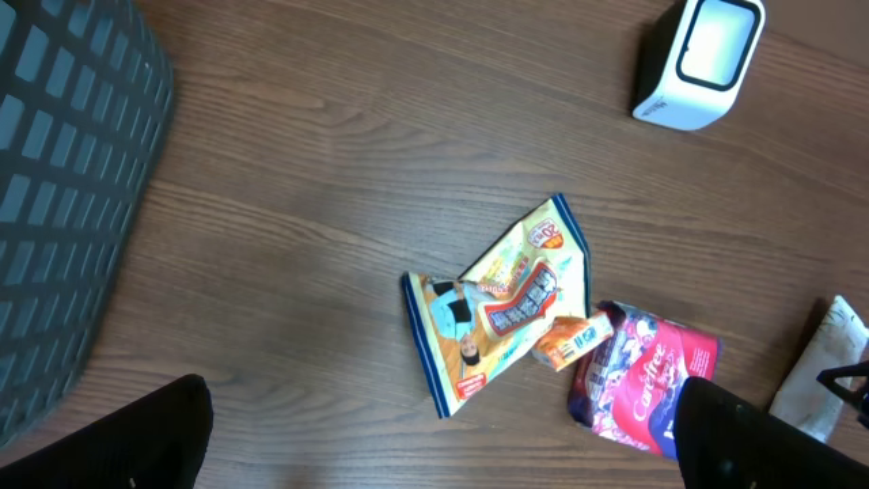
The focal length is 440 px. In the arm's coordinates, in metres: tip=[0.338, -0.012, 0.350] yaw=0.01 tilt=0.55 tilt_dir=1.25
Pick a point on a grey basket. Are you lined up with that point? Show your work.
Grey basket: pixel (86, 68)
Where the gripper would land: (365, 297)
Error right in the picture ≈ -0.182 m
Error up in the picture ≈ 0.152 m
Picture right, in the arm's axes = (cos(yaw), sin(yaw)) = (cos(0.01), sin(0.01)) = (1.000, 0.010)
Picture up, in the arm's axes = (-sin(yaw), cos(yaw)) = (-0.010, 1.000)
Move = error right × picture right + error up × picture up = -0.182 × (1.000, 0.010) + 0.152 × (-0.010, 1.000) = (-0.184, 0.150) m
Target = tip + move = (0.338, -0.012) + (-0.184, 0.150) = (0.154, 0.138) m
Distance to move = √((-0.184)² + 0.150²) = 0.237 m
Lined up (within 0.02 m)? 0.237 ≥ 0.02, so no
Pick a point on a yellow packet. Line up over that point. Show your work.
Yellow packet: pixel (481, 314)
Where the gripper would land: (365, 297)
Error right in the picture ≈ 0.106 m
Error up in the picture ≈ -0.013 m
Picture right, in the arm's axes = (cos(yaw), sin(yaw)) = (cos(0.01), sin(0.01)) = (1.000, 0.010)
Picture up, in the arm's axes = (-sin(yaw), cos(yaw)) = (-0.010, 1.000)
Move = error right × picture right + error up × picture up = 0.106 × (1.000, 0.010) + (-0.013) × (-0.010, 1.000) = (0.106, -0.012) m
Target = tip + move = (0.338, -0.012) + (0.106, -0.012) = (0.444, -0.024) m
Distance to move = √(0.106² + (-0.012)²) = 0.107 m
Lined up before the move (within 0.02 m)? 0.107 ≥ 0.02, so no
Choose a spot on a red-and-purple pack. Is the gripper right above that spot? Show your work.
Red-and-purple pack: pixel (634, 372)
Where the gripper would land: (365, 297)
Error right in the picture ≈ 0.262 m
Error up in the picture ≈ -0.072 m
Picture right, in the arm's axes = (cos(yaw), sin(yaw)) = (cos(0.01), sin(0.01)) = (1.000, 0.010)
Picture up, in the arm's axes = (-sin(yaw), cos(yaw)) = (-0.010, 1.000)
Move = error right × picture right + error up × picture up = 0.262 × (1.000, 0.010) + (-0.072) × (-0.010, 1.000) = (0.263, -0.069) m
Target = tip + move = (0.338, -0.012) + (0.263, -0.069) = (0.601, -0.081) m
Distance to move = √(0.263² + (-0.069)²) = 0.272 m
Lined up (within 0.02 m)? 0.272 ≥ 0.02, so no
